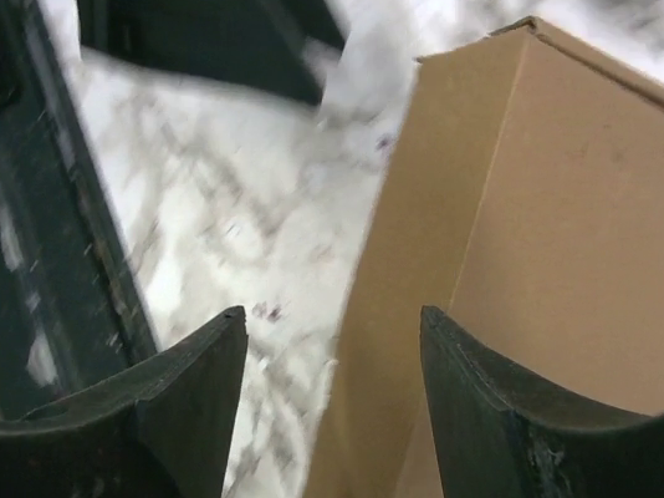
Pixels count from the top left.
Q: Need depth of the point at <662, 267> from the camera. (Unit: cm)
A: Its depth is about 15.7 cm.
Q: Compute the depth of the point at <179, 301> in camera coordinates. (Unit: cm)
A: Its depth is about 35.8 cm.
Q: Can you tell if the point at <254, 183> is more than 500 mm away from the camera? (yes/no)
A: No.
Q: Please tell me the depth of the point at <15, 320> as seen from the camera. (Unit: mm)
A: Close to 399 mm.
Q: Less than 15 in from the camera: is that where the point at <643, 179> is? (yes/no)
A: Yes.
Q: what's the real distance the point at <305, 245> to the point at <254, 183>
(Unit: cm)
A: roughly 5.9 cm
